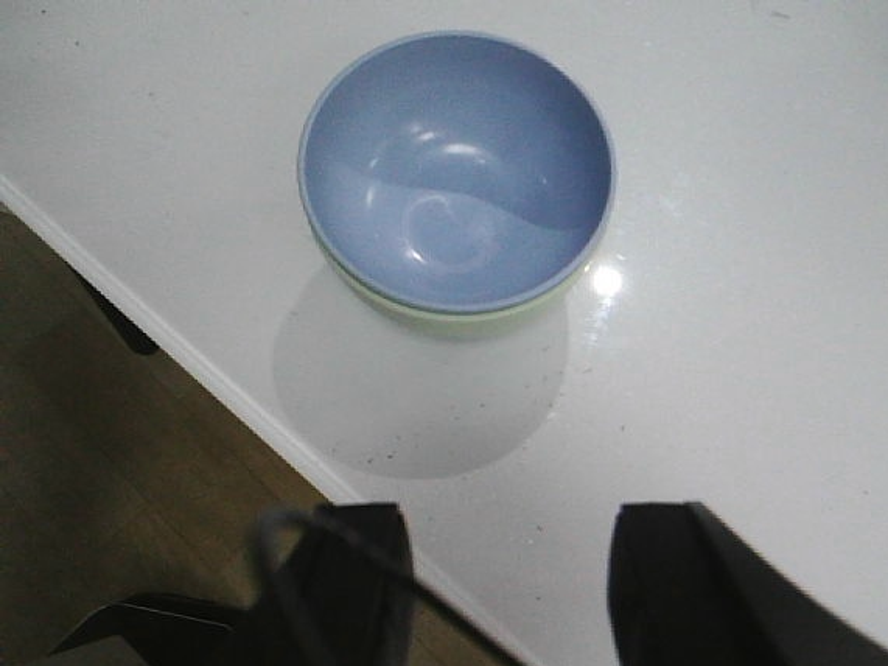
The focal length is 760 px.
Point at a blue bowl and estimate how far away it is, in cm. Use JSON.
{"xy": [454, 162], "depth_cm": 38.5}
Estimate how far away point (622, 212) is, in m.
0.409
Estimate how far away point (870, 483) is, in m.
0.347
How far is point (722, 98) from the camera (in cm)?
44.7
